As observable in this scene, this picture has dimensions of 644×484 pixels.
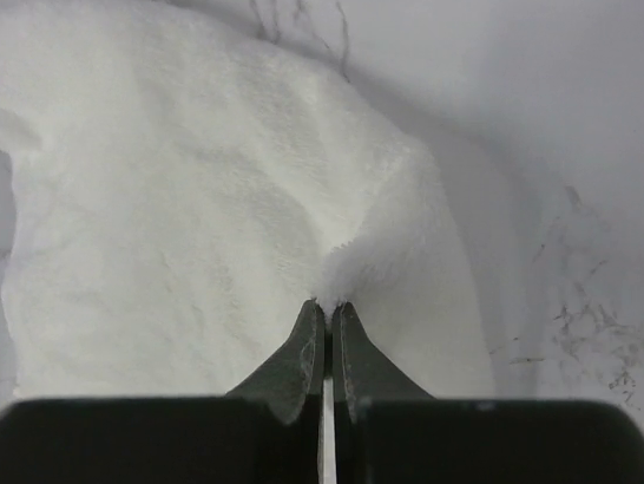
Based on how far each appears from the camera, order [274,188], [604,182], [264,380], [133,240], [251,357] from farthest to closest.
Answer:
[133,240] → [251,357] → [274,188] → [604,182] → [264,380]

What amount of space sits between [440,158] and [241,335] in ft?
0.486

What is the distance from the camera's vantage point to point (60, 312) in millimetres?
371

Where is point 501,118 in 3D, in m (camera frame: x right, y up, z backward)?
(0.066, 0.045, -0.166)

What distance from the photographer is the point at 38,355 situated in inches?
15.96

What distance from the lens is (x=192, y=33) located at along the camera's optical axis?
0.231 meters

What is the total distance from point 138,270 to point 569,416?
1.003 ft

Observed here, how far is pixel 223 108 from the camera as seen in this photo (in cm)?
22.9

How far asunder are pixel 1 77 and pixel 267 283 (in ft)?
0.736

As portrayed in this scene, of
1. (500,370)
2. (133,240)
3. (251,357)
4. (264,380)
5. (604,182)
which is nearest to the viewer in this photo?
(264,380)

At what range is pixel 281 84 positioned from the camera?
0.696 ft

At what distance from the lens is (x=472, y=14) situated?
0.543ft

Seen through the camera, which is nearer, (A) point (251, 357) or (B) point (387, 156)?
(B) point (387, 156)

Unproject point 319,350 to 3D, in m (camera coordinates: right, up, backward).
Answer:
(-0.001, -0.024, -0.104)

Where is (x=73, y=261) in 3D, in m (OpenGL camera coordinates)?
(-0.183, -0.014, -0.343)

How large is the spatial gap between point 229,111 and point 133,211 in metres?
0.105

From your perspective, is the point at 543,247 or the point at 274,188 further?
the point at 274,188

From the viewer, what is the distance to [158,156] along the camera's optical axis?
0.265m

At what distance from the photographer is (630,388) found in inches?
6.15

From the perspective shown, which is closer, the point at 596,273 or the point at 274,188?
the point at 596,273

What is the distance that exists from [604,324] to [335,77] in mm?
144

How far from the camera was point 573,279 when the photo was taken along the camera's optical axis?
161 millimetres

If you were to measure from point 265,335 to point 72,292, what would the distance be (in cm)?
19.2
